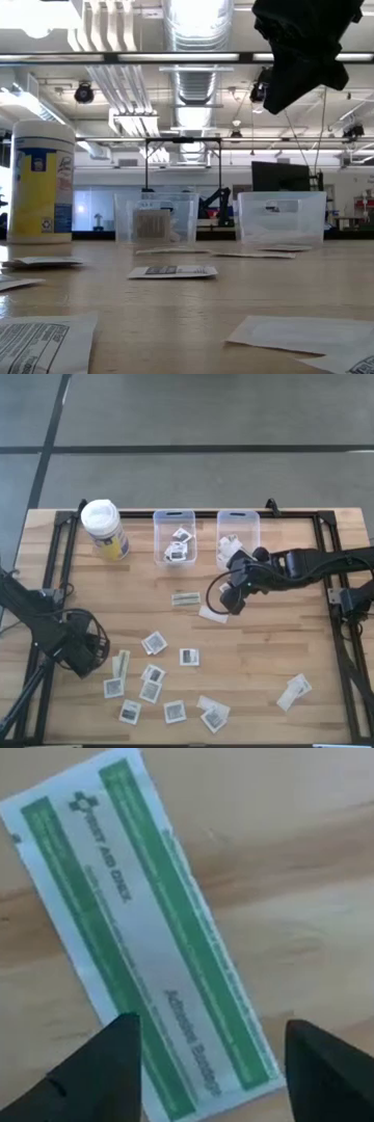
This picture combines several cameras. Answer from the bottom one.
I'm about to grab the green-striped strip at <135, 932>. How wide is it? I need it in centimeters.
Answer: Approximately 3.5cm.
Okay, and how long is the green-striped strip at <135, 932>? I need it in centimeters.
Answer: Approximately 9.0cm.
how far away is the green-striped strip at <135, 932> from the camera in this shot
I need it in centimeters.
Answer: Approximately 12.1cm.
